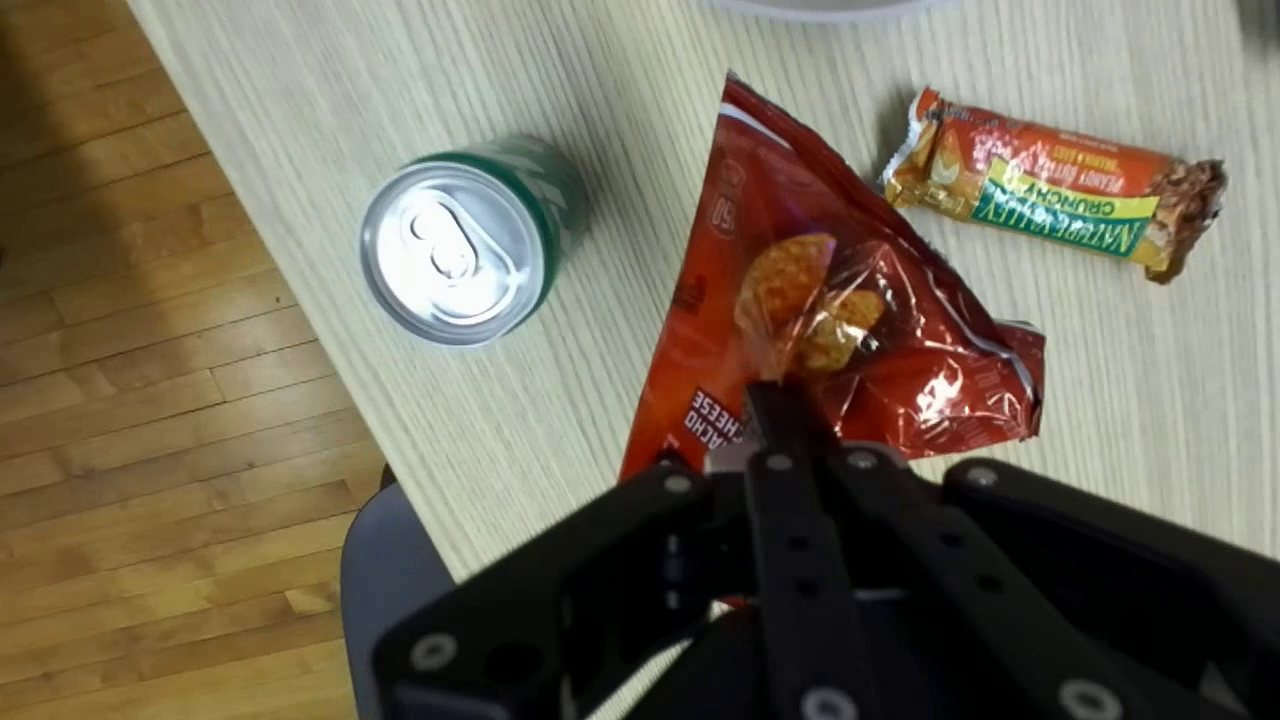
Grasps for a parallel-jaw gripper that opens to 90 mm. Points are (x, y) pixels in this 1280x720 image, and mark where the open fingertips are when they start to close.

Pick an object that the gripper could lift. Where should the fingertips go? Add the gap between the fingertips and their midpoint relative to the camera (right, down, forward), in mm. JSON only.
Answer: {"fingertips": [[396, 136], [559, 322]], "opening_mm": 77, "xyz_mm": [-54, -38, 237]}

